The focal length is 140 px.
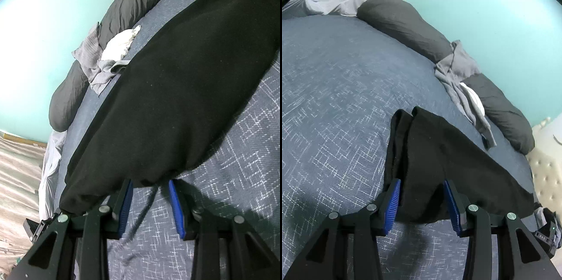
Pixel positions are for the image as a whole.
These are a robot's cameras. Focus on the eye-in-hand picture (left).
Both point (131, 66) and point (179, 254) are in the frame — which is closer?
point (179, 254)

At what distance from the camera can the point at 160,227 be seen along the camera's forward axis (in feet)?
0.402

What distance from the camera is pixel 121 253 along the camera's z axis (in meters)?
0.156

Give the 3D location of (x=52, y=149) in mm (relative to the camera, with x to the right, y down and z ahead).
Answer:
(-883, 78, 1203)

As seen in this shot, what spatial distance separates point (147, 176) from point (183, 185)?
0.039 metres

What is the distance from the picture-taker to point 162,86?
13.8cm

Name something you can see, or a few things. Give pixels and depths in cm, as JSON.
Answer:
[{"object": "dark drawstring", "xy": [144, 214], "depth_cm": 14.6}]

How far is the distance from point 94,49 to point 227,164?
81.0 cm

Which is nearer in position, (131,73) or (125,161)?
(125,161)

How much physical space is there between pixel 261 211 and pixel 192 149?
0.248 ft

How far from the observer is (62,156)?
1010 millimetres

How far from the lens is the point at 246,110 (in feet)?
0.273

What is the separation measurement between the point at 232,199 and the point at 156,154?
0.077 metres

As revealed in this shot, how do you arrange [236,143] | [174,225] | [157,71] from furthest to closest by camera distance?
1. [157,71]
2. [174,225]
3. [236,143]

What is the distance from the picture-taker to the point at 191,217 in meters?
0.072

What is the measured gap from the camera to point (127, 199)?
0.100 m

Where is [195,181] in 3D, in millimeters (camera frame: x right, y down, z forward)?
(47, 36, 109)

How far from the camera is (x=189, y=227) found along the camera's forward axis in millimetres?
64
